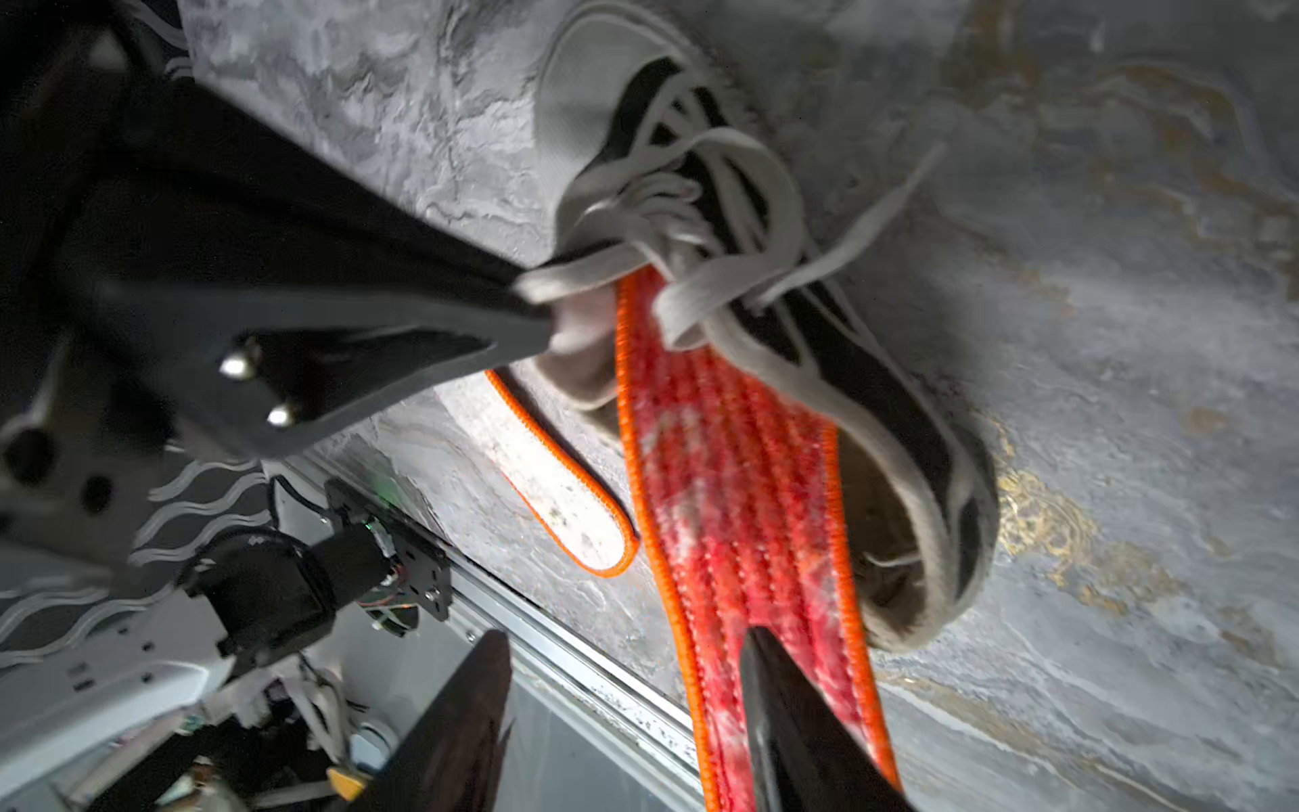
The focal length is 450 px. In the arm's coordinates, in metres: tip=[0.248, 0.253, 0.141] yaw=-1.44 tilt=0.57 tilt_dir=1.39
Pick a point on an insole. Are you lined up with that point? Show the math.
Insole: pixel (737, 457)
Where the gripper would land: (715, 541)
Gap right in the image ~ 0.001 m
Gap up in the image ~ 0.020 m
Image right, in the arm's axes = (cos(yaw), sin(yaw)) = (cos(-1.44), sin(-1.44)) = (0.130, -0.991)
Image up, in the arm's axes = (-sin(yaw), cos(yaw)) = (0.991, 0.130)
Move = gap right * image right + gap up * image up = 0.001 * (0.130, -0.991) + 0.020 * (0.991, 0.130) = (0.020, 0.002) m
Goal = tip + move = (0.248, 0.253) + (0.020, 0.002) = (0.268, 0.255) m
Distance to move = sqrt(0.020**2 + 0.002**2) = 0.02010 m
Lined up (within 0.02 m)? 0.02010 >= 0.02, so no
